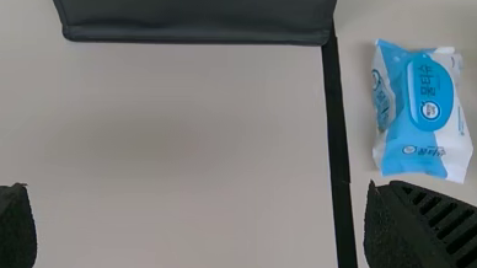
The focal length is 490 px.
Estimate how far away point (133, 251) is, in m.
0.441
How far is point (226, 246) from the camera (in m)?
0.445
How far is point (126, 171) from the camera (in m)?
0.474
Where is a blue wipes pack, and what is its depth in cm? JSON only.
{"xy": [423, 138], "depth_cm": 43.9}
